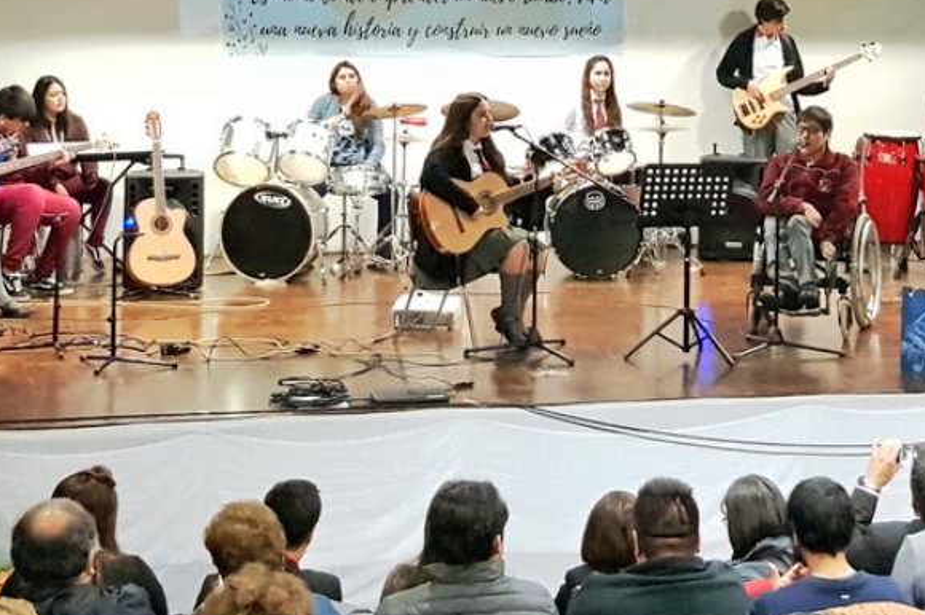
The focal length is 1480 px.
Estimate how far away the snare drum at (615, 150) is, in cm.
910.9
